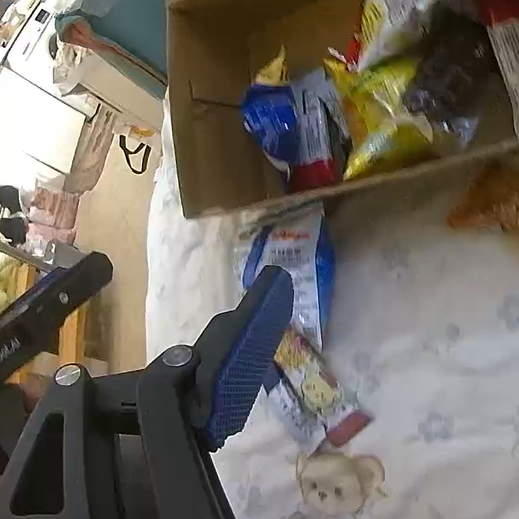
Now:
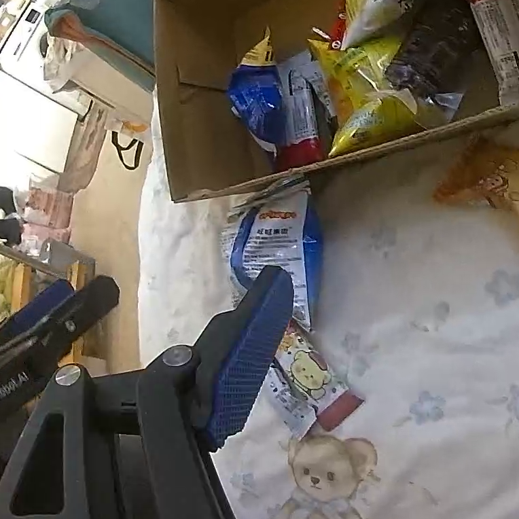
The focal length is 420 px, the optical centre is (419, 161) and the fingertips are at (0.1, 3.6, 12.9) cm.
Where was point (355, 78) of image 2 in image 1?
[371, 102]
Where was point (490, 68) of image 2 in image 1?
[505, 93]
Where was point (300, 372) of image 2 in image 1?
[311, 390]
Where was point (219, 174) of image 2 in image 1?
[230, 190]
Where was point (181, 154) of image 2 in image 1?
[193, 170]
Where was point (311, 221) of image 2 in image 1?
[324, 241]
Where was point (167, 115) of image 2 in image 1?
[180, 131]
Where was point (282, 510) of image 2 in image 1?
out of view
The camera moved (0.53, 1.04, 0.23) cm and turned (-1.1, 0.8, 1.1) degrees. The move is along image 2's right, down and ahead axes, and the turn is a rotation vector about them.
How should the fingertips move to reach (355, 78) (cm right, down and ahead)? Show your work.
Match in image 1: (371, 102)
Lens distortion: small
Corrected for the turn = (371, 102) rotated by (1.1, -0.8, -1.1) degrees = (364, 95)
Disparity in y = 95 - 78 = 17 px
Pixels from centre = 95 - 161 = -66 px
Depth = (focal length * move down - pixels from centre * move ahead) / disparity = (420 * 1.04 - (-66) * 0.23) / 17 = (436.8 - (-15.18)) / 17 = 451.98 / 17 = 26.6 cm
Right of the camera ~ -4.1 cm
Down from the camera ~ -5.4 cm
Offset = (right, down, depth) - fingertips = (-4.1, -5.4, 26.6) - (0.1, 3.6, 12.9) = (-4.2, -9.0, 13.7) cm
If I closed now, would that point be between the fingertips? no
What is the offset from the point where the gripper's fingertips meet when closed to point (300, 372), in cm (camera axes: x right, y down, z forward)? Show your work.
Match in image 1: (311, 390)
Lens distortion: too large to triangulate
Estimated depth ~ 25.2 cm
Right of the camera ~ -8.1 cm
Down from the camera ~ 14.4 cm
Offset = (right, down, depth) - fingertips = (-8.1, 14.4, 25.2) - (0.1, 3.6, 12.9) = (-8.2, 10.8, 12.3) cm
If I closed now, would that point be between the fingertips? no
